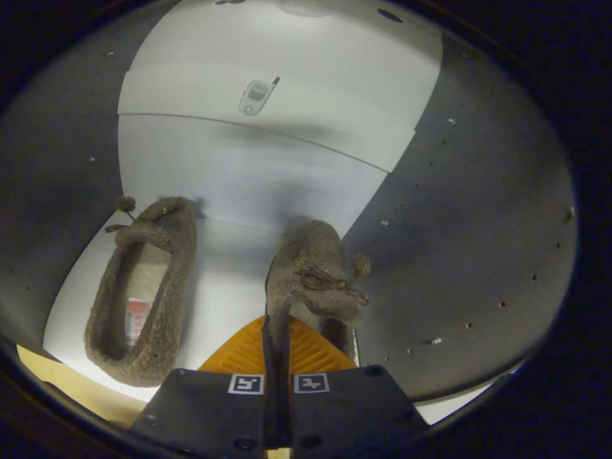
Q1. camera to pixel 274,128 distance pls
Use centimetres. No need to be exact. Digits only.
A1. 18

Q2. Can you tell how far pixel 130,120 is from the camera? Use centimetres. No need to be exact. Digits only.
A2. 14

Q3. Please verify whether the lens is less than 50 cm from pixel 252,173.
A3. Yes

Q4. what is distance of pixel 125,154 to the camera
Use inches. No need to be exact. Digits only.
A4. 7

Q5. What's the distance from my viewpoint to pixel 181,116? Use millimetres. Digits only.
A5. 155

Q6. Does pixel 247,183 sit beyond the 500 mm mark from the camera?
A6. No

